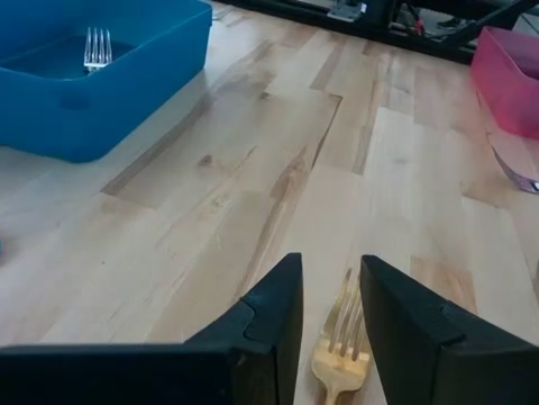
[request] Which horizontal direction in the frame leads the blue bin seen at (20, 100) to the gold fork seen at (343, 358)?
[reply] right
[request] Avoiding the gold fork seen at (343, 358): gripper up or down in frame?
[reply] up
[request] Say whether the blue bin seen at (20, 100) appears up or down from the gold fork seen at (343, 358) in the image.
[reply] up
